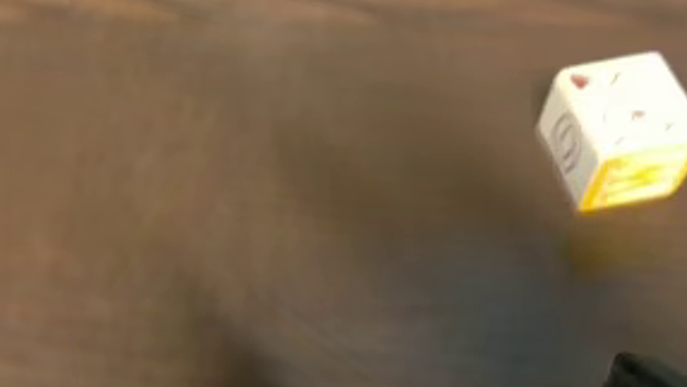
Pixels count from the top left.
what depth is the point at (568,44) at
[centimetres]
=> 27.4 centimetres
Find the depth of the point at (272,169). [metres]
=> 0.246 metres
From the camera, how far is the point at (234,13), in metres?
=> 0.282 metres
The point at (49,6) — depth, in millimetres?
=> 285 millimetres
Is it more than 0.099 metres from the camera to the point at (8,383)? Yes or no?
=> Yes
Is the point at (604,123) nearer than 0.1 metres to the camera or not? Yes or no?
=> No
